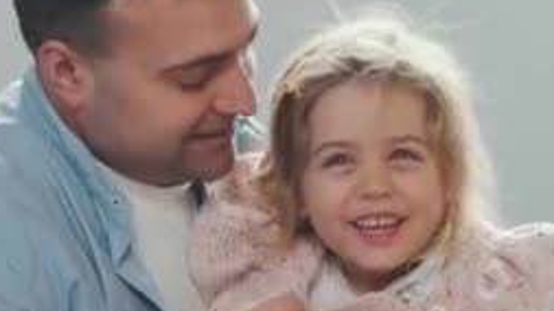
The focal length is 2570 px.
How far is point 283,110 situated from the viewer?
6.70ft

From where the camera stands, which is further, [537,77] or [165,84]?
[537,77]

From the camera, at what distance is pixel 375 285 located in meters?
2.04

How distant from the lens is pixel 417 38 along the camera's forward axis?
2.07 meters

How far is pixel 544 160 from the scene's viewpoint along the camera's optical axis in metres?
4.08

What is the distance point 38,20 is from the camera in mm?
1967

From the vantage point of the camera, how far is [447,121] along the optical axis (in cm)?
201

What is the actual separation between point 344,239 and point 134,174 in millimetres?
172

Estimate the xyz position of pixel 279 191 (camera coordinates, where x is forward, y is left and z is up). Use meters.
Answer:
(2.05, 0.00, -0.03)

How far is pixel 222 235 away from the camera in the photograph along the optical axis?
1990 millimetres

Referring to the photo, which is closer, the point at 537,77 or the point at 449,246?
the point at 449,246

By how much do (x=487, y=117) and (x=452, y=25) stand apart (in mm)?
159

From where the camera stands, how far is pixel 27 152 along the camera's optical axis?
1.96 m

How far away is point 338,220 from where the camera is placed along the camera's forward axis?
1997 mm

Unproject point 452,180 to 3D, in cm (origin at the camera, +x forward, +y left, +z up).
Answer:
(201, -14, -2)

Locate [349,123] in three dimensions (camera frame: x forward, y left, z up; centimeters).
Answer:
(199, -6, 2)

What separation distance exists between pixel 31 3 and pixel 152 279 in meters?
0.23

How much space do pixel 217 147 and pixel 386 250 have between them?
156 millimetres

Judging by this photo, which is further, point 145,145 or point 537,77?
point 537,77

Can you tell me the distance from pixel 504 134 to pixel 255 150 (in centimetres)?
199

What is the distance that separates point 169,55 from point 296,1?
7.65ft
